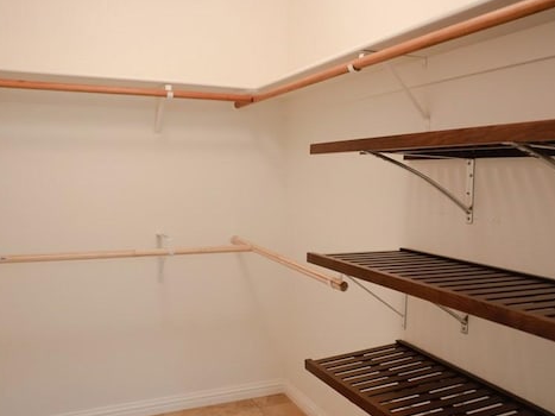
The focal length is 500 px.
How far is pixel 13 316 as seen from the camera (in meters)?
2.36

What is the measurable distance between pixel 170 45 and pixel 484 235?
1.82m

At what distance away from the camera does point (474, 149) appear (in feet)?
4.48

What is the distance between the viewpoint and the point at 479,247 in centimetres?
147

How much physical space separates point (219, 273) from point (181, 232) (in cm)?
31

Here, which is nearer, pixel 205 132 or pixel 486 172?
pixel 486 172

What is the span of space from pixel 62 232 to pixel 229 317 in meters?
0.97

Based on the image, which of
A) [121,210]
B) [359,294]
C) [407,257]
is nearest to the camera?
[407,257]

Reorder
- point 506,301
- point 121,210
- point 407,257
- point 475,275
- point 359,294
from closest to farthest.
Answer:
point 506,301, point 475,275, point 407,257, point 359,294, point 121,210

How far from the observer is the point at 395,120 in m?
1.87

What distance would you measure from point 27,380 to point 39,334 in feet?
0.73

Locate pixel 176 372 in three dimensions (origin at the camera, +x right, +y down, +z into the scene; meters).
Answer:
(-0.53, 0.87, 2.65)

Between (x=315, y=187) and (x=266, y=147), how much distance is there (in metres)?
0.44

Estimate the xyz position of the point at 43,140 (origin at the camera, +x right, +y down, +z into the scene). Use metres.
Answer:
(-1.08, -0.31, 2.36)

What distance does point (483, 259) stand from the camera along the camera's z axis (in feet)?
4.78

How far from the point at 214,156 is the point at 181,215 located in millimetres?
359

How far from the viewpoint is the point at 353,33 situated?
218 centimetres

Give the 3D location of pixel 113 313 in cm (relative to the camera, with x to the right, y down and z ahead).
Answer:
(-82, 53, 252)

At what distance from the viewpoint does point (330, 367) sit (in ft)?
5.05

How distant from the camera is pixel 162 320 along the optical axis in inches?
103

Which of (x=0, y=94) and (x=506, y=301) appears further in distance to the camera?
(x=0, y=94)

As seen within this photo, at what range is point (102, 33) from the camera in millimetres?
2429

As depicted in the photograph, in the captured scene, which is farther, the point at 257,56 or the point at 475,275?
the point at 257,56
